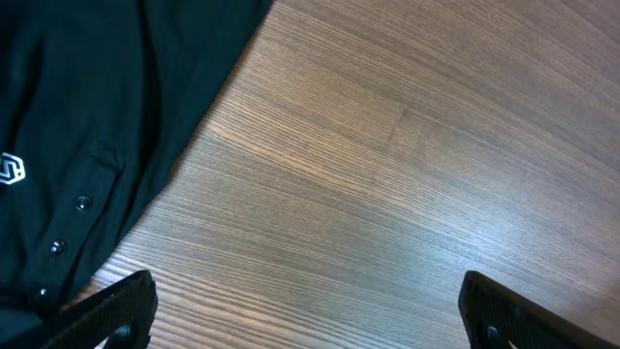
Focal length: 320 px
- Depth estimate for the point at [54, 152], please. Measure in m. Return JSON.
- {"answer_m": 0.236}
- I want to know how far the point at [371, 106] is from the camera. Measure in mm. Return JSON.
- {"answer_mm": 304}
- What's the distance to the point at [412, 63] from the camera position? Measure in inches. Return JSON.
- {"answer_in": 12.2}
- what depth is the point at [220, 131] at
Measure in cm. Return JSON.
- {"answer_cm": 27.4}
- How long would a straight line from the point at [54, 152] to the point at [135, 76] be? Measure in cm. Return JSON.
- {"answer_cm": 8.4}
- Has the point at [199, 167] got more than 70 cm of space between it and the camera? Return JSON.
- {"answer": false}
